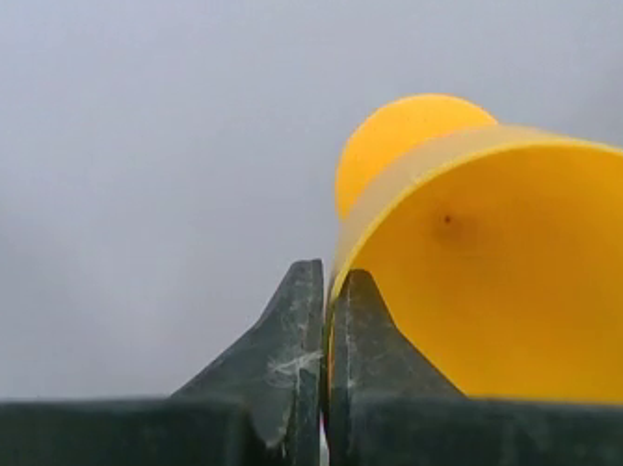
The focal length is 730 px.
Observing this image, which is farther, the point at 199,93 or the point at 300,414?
the point at 199,93

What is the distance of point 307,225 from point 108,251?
155 mm

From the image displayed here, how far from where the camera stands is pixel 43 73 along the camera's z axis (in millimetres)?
476

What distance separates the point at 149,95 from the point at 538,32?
10.40 inches

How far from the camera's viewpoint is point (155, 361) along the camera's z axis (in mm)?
645

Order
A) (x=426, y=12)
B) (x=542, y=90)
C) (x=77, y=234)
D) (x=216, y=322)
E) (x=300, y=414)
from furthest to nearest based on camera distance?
(x=216, y=322) > (x=77, y=234) > (x=542, y=90) > (x=426, y=12) > (x=300, y=414)

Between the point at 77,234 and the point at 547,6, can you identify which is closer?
the point at 547,6

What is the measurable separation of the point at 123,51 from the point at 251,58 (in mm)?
83

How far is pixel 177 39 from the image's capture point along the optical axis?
468 millimetres

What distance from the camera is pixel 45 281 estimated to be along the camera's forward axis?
0.58 meters

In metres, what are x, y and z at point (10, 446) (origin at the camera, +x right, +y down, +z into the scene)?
(-0.014, 0.010, 0.034)

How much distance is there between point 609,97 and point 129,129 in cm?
34.0

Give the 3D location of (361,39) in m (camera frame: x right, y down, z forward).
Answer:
(0.033, -0.128, 0.474)

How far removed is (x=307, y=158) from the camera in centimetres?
52.8

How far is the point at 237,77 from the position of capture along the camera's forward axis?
1.592ft

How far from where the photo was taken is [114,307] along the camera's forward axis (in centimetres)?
60.4

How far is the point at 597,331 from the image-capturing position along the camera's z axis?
16.2cm

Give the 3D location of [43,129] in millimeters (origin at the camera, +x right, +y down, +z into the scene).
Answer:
(-183, -72, 501)

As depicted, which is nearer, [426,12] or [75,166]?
[426,12]

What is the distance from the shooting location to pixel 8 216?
0.54m

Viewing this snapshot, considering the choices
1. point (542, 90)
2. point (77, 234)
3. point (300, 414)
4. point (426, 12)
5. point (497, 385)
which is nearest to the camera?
point (300, 414)

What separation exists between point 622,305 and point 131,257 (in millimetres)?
466

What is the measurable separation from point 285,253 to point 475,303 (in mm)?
404
